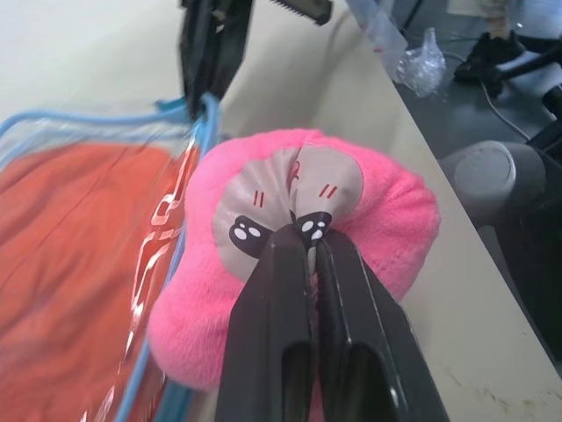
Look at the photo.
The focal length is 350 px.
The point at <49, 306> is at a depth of 6.8 in.
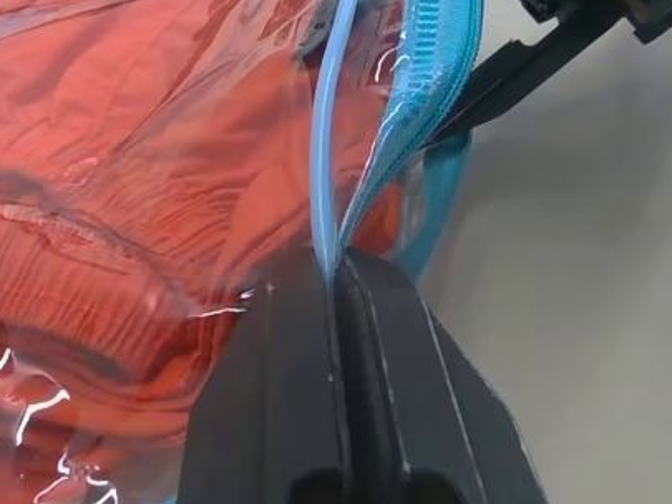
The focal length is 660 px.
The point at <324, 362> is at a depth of 2.6 in.
